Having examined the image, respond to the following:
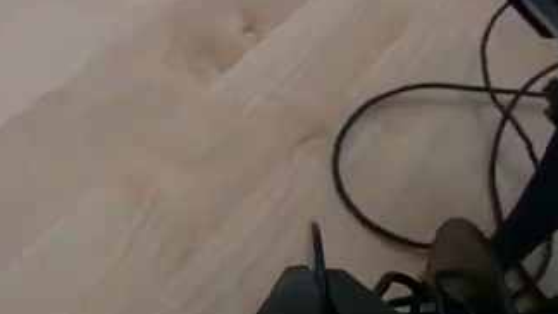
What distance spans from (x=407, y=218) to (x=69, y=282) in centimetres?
11.9

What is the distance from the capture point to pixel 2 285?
0.554ft

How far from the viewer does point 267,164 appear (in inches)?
8.27

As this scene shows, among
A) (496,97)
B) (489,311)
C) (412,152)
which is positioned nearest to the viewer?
(489,311)

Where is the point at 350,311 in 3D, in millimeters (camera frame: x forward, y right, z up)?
(84, 11, -24)

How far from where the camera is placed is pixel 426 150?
0.23m

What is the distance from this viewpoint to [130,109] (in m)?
0.22

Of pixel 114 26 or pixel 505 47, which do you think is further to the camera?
pixel 505 47

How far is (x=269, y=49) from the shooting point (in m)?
0.25

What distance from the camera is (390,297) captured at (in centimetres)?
18.5

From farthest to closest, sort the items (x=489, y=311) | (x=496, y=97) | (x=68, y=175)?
(x=496, y=97) → (x=68, y=175) → (x=489, y=311)

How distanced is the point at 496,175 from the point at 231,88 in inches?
4.41

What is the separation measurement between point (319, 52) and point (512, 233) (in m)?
0.12

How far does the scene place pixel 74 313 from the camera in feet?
0.55

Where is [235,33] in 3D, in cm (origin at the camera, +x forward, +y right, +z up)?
(24.9, -1.9, 5.3)

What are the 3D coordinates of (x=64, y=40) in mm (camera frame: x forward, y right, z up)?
(233, -88, 48)

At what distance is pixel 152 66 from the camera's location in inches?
9.09

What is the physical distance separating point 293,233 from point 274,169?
2.7cm

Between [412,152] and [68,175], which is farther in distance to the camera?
[412,152]

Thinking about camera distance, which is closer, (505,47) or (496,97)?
(496,97)

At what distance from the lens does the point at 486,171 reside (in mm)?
223

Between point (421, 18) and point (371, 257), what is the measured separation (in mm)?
134

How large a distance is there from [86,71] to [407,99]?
0.13 m
